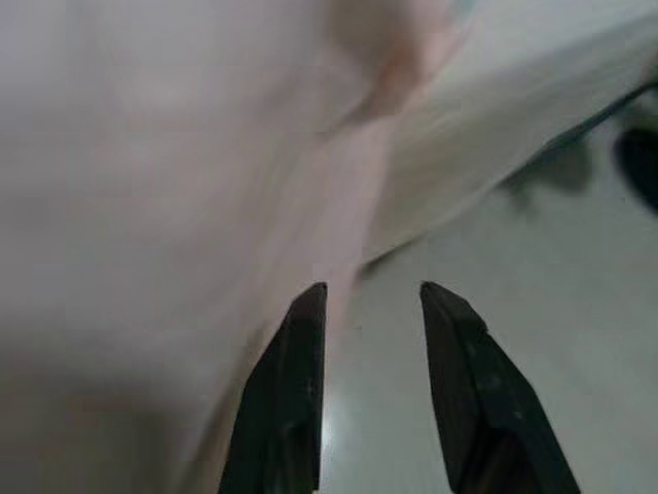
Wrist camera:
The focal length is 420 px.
Of the surface at (535, 46) and the surface at (287, 448), the one farther from the camera is the surface at (535, 46).
The z-distance from the camera to the surface at (625, 167) is 34.6 inches.
Relative to the camera, the surface at (577, 267) is deeper than the surface at (534, 394) by 29.6 inches.
In camera coordinates, the surface at (309, 413) has a depth of 2.8 inches.
